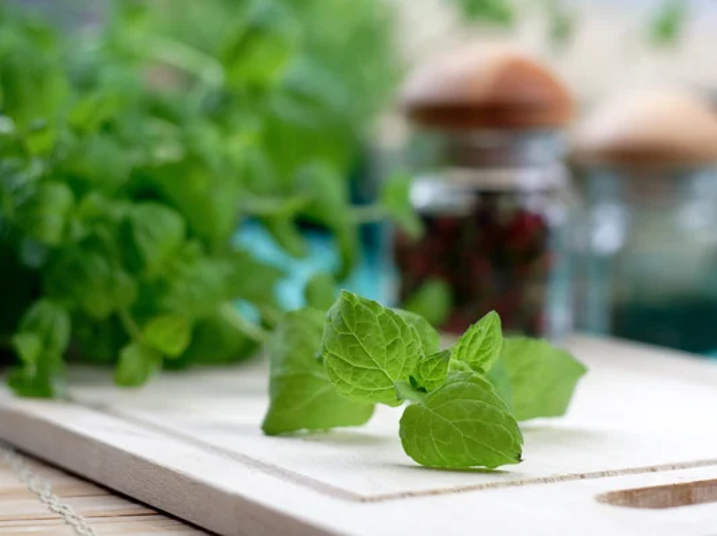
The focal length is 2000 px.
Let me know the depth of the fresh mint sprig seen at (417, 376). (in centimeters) ~41.8 centimeters
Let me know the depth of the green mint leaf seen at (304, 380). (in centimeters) ~44.2 centimeters
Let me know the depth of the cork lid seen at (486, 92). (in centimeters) ~60.4 centimeters
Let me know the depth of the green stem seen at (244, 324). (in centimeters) ~52.8 centimeters
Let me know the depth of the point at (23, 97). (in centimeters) ~49.8 centimeters
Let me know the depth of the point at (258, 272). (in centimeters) ~53.9 centimeters
